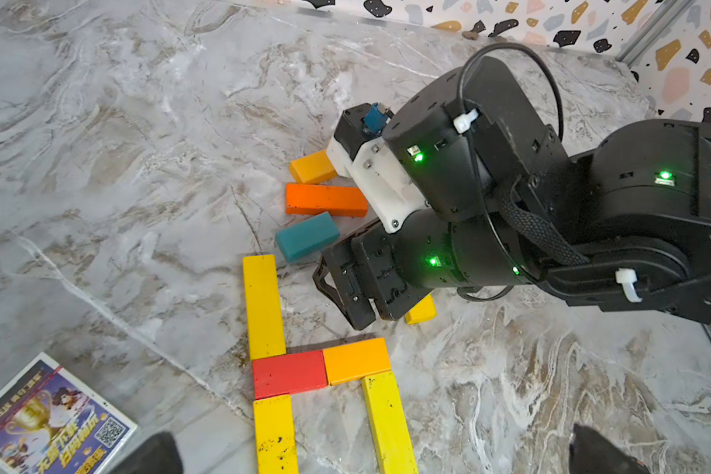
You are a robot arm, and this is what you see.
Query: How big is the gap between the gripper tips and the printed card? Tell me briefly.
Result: Straight-line range from the fingertips to the printed card: 29.5 centimeters.
